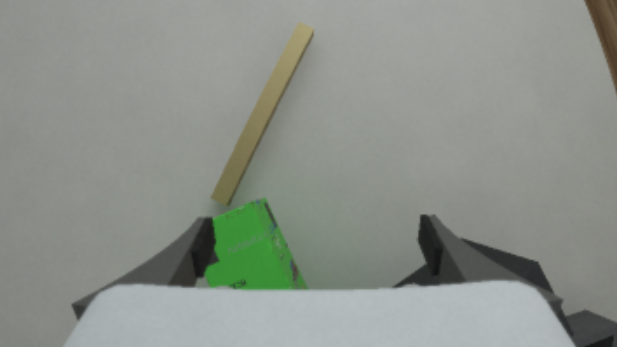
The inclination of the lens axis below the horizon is 88 deg.
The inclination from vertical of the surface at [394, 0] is 90 deg.
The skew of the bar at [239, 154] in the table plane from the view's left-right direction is 64 deg.
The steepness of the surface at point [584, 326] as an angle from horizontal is 89 deg.
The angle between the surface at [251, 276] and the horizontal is 0 deg.
